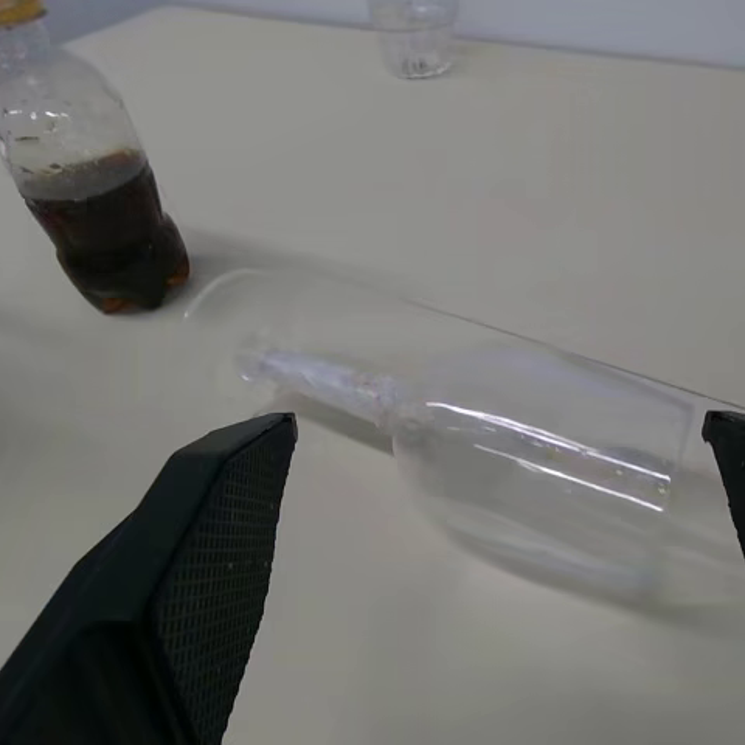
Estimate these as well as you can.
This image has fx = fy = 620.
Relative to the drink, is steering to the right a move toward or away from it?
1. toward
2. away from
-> 2
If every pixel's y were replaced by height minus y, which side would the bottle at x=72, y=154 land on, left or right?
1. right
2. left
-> 2
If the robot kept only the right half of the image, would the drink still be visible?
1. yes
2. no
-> 2
